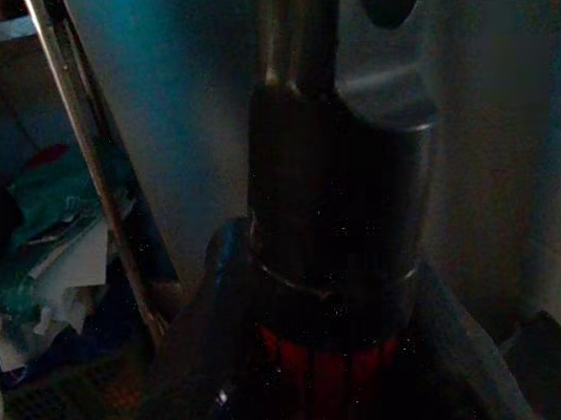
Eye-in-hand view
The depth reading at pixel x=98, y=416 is 87.6 cm.
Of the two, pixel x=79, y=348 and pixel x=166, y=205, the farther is pixel x=79, y=348.
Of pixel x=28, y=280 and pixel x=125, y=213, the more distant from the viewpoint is pixel x=125, y=213.
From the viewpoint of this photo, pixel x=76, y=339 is 80.3 cm away.
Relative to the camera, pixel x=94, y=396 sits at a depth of 83.9 cm.
